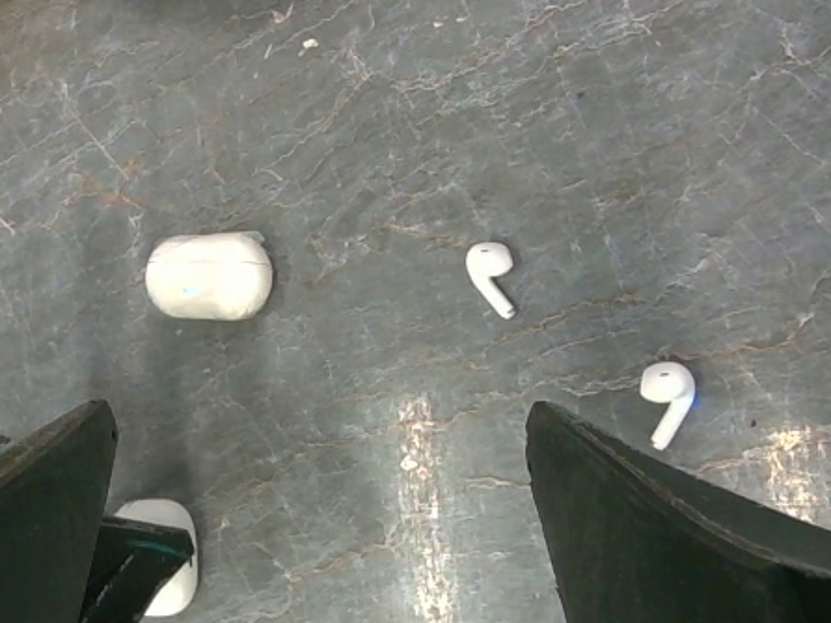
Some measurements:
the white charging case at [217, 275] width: 3.8 cm
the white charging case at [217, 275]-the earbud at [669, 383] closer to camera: The earbud
